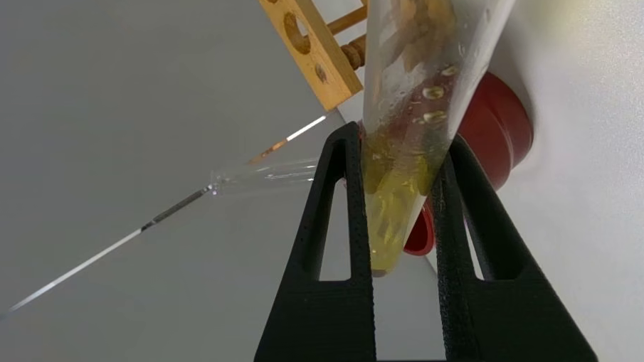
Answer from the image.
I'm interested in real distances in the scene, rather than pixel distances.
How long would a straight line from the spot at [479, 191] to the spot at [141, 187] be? 34.8 cm.
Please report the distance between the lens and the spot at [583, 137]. 22.6 cm.
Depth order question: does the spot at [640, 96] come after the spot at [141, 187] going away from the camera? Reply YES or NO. NO.
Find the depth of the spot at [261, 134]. 42.8 cm.
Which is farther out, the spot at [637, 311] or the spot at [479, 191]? The spot at [637, 311].
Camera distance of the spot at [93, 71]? 38.5 cm.
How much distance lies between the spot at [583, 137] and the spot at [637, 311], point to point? 12.1 cm.
